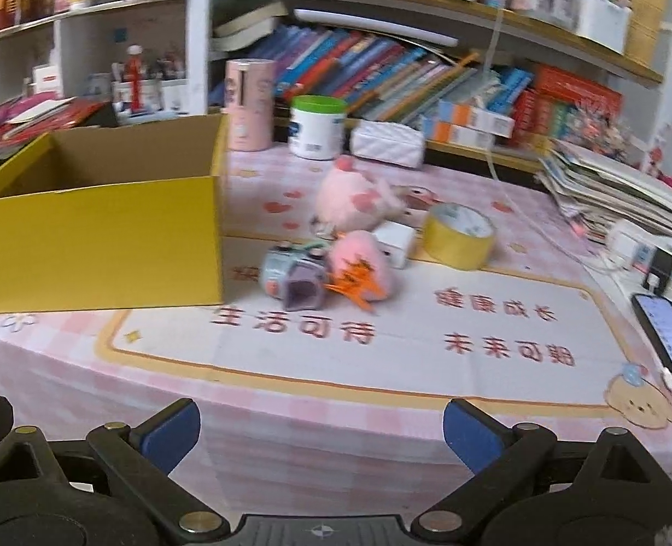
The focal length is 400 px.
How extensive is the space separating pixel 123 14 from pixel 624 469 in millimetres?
1296

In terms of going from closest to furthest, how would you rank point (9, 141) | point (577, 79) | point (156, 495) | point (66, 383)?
point (156, 495) → point (66, 383) → point (9, 141) → point (577, 79)

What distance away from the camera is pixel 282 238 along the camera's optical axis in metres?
0.451

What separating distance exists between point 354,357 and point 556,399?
0.178m

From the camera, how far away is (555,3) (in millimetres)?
540

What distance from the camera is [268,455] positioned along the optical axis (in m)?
0.277

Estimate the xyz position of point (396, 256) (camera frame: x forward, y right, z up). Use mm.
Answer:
(419, 62, 17)

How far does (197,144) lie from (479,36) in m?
0.645

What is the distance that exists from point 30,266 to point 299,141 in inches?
19.11

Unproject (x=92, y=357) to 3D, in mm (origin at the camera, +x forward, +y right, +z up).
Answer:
(274, -191, -63)

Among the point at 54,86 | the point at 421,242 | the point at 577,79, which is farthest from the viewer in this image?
the point at 54,86

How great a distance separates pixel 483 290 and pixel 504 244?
0.133 metres

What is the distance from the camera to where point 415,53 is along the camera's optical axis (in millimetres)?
713

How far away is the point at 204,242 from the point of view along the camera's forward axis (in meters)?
0.305

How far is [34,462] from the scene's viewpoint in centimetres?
6.0

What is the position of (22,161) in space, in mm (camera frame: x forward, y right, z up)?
(335, -337, 130)

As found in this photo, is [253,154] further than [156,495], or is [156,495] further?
[253,154]

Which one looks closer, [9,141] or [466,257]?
[466,257]

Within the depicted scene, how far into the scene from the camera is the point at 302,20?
674mm

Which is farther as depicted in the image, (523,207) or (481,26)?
(481,26)

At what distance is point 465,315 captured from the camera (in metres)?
0.375

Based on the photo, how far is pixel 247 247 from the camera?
42.8 centimetres

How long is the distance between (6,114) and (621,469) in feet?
3.630
